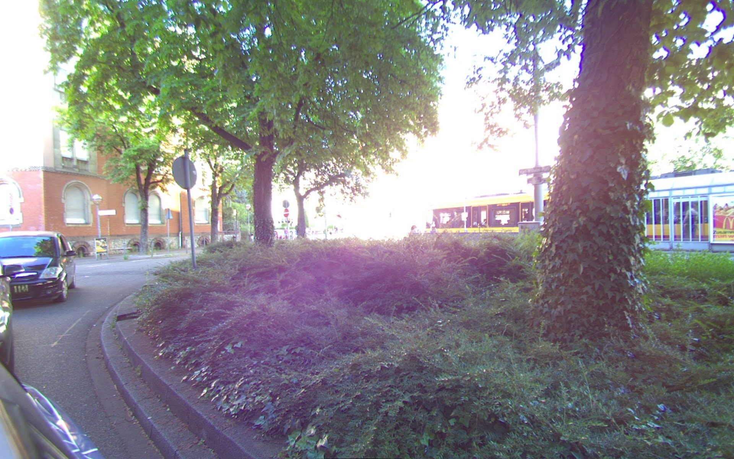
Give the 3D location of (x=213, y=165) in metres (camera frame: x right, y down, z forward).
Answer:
(-11.66, -4.81, 30.04)

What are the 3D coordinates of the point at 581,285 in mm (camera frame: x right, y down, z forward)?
(1830, 461, 3175)

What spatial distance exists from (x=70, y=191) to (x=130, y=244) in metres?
5.43

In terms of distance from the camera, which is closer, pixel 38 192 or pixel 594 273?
pixel 594 273

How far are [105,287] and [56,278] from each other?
293cm

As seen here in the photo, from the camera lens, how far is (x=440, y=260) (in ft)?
18.6

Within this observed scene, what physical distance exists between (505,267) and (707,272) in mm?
2550

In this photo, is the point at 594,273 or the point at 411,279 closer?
the point at 594,273

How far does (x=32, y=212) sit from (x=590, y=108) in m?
28.1

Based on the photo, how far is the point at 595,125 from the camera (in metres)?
3.11

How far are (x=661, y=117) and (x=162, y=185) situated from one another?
93.0 feet

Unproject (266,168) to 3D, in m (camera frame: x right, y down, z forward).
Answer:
(-3.38, -2.05, 13.63)

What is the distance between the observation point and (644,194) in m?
3.05

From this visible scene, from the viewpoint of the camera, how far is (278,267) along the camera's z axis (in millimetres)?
5233

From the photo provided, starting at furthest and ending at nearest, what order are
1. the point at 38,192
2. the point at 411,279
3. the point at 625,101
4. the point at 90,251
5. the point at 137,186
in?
the point at 137,186 > the point at 90,251 > the point at 38,192 > the point at 411,279 > the point at 625,101

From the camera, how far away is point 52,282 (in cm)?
818

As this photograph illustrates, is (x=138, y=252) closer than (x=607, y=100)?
No

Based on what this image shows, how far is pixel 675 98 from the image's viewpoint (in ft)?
10.7

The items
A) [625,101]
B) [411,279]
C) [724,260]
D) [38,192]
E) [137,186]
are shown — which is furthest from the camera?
[137,186]

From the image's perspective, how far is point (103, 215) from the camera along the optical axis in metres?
22.5

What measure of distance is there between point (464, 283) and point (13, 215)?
24.4 m

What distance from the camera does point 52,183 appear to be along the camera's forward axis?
74.1 ft

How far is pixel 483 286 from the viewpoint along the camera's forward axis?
5622 millimetres
